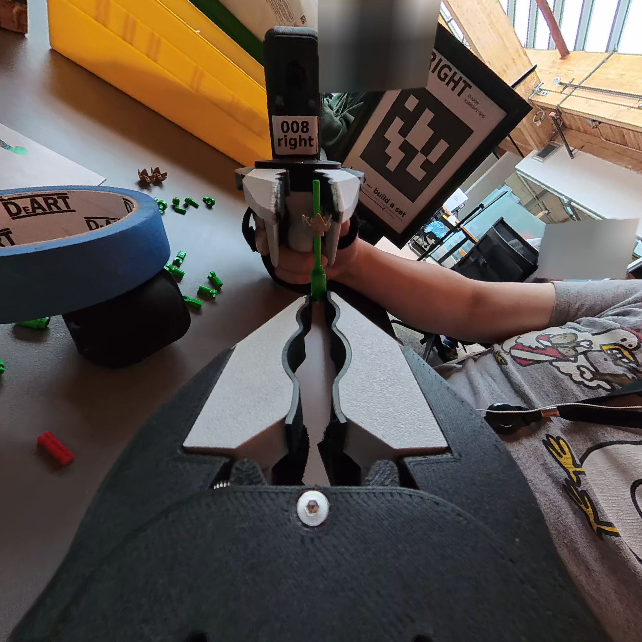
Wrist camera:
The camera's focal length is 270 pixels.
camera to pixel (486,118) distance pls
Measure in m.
~0.476 m
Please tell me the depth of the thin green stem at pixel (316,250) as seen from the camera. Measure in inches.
~5.5 in
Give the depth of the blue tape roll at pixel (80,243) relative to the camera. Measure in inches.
~3.9 in
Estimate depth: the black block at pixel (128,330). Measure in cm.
~12.6 cm
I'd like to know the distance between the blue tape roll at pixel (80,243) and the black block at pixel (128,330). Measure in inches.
~1.7 in
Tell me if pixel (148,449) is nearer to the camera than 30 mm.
nope
